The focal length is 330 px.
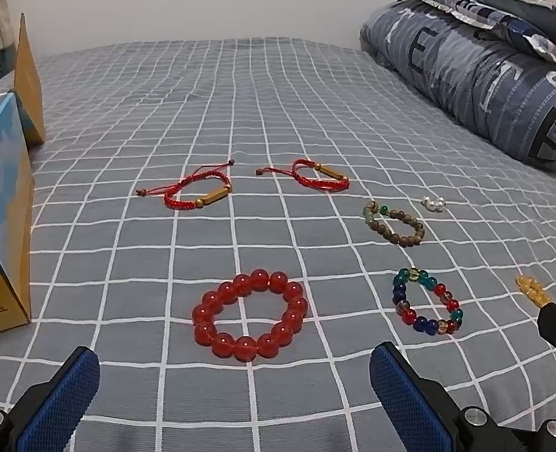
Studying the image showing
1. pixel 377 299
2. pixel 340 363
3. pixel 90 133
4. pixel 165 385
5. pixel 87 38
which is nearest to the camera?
pixel 165 385

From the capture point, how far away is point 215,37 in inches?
43.88

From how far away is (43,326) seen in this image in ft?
0.60

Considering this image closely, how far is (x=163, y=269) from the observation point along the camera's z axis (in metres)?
0.24

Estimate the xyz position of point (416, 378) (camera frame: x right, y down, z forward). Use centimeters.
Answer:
(4.2, 4.3, 8.5)

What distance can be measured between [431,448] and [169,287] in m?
0.20

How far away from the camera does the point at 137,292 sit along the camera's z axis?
21.7 centimetres

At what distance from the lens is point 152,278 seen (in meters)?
0.23

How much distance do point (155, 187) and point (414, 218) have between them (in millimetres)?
267

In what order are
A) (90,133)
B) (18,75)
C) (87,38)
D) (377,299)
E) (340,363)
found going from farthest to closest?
(87,38) → (90,133) → (18,75) → (377,299) → (340,363)

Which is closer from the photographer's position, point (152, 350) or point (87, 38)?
point (152, 350)

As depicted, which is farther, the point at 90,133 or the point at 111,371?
the point at 90,133

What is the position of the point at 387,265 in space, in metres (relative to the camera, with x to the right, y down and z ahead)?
(0.092, 0.031, 0.268)

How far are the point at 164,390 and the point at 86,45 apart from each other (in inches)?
53.75

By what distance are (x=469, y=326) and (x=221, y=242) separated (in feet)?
0.69

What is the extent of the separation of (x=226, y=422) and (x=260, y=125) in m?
0.46

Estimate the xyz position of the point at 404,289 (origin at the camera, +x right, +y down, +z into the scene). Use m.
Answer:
(0.098, 0.046, 0.240)

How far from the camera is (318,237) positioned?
289 millimetres

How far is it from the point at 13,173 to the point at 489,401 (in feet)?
1.37

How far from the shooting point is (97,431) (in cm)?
13.0

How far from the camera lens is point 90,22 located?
3.173ft

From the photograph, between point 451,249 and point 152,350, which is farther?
point 451,249

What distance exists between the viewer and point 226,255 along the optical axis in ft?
0.84
